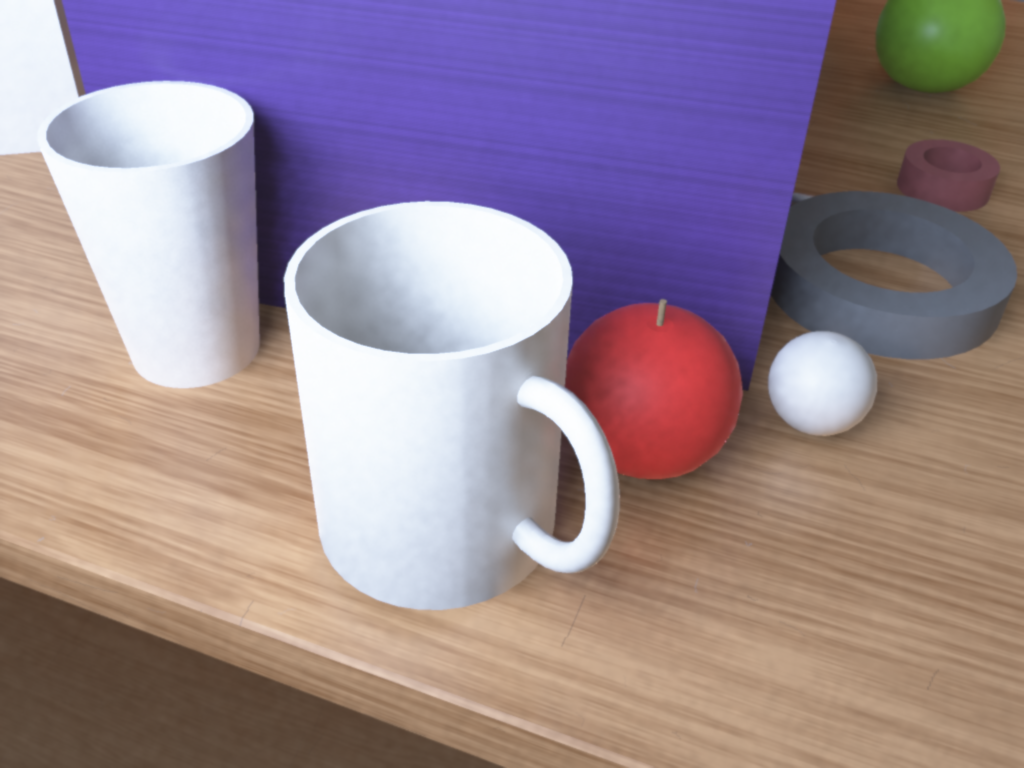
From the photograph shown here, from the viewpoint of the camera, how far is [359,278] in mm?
354

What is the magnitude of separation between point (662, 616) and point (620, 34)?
20.6cm

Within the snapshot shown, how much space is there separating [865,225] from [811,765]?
312 millimetres

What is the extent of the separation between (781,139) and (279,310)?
24.4 cm

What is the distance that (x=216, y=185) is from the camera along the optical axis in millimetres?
381

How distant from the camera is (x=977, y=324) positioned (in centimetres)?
46.2

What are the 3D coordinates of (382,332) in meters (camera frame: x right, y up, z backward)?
(-0.048, 0.019, -0.374)

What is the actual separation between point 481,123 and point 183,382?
168 millimetres

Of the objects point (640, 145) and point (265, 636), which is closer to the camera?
point (265, 636)

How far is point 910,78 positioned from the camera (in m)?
0.678

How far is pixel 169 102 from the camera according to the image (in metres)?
0.423

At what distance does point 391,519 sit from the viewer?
32.4 cm

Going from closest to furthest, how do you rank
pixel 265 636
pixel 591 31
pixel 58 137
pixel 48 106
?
1. pixel 265 636
2. pixel 591 31
3. pixel 58 137
4. pixel 48 106

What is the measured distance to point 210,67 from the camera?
41.5cm

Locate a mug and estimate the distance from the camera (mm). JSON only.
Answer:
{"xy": [443, 427], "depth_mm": 298}

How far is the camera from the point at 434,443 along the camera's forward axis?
0.301m

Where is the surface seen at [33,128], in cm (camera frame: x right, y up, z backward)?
(-27.9, 14.9, -59.4)

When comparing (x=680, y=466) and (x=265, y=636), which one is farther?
(x=680, y=466)
